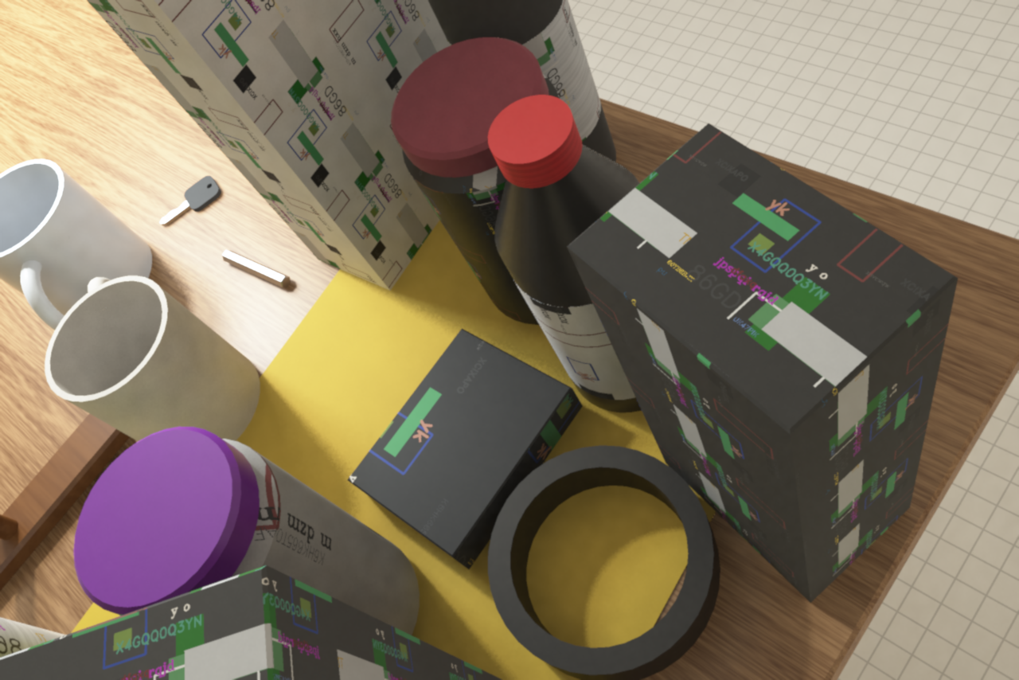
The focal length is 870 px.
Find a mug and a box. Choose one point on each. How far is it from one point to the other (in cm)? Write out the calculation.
Mug: pixel (168, 377), depth ~ 42.9 cm
Box: pixel (466, 444), depth ~ 41.0 cm
Difference across the image ~ 15.2 cm
Depth difference = 42.9 - 41.0 = 1.9 cm
Total distance = sqrt(difference across the image**2 + depth difference**2) = sqrt(15.2**2 + 1.9**2) = 15.3 cm
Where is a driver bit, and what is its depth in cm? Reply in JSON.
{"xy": [256, 268], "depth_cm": 53.4}
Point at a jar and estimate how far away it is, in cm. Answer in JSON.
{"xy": [227, 528], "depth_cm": 27.8}
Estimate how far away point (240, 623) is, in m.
0.18
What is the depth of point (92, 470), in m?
0.50
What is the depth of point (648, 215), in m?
0.25
